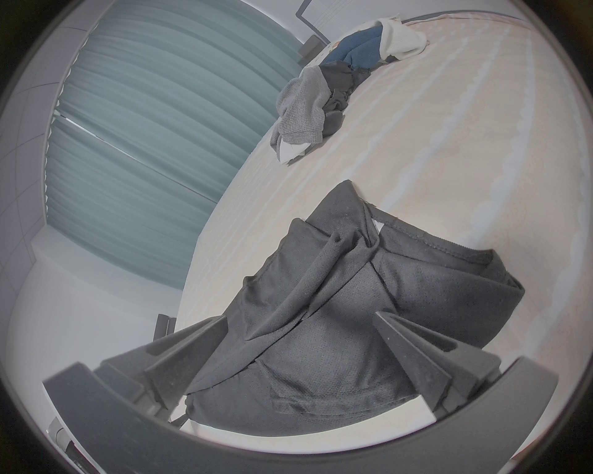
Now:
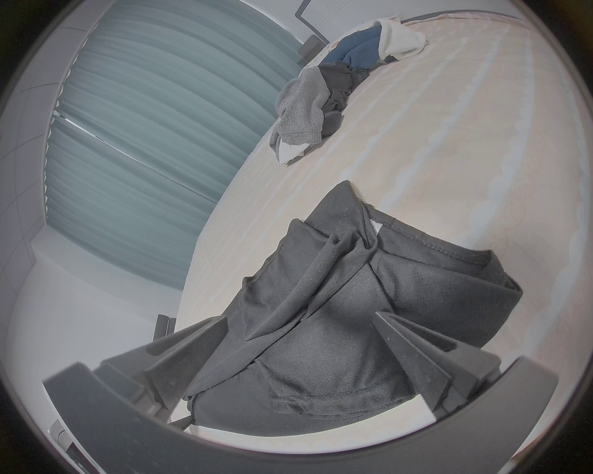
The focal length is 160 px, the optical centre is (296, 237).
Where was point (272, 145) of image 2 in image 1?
[273, 145]
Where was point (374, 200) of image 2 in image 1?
[375, 199]
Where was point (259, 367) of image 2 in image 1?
[260, 367]
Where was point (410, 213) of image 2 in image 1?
[412, 212]
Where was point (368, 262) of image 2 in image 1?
[370, 261]
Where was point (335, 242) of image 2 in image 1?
[337, 240]
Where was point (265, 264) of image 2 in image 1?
[265, 263]
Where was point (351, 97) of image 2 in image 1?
[352, 96]
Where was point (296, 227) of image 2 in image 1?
[297, 226]
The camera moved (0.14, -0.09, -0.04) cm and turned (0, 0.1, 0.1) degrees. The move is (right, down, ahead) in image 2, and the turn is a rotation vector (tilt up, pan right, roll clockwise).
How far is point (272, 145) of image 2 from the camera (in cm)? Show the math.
Match in image 1: (273, 145)
Lens distortion: too large to triangulate
Estimated depth: about 41.7 cm
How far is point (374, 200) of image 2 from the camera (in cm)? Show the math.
Match in image 1: (375, 199)
Lens distortion: too large to triangulate
Estimated depth: about 15.0 cm
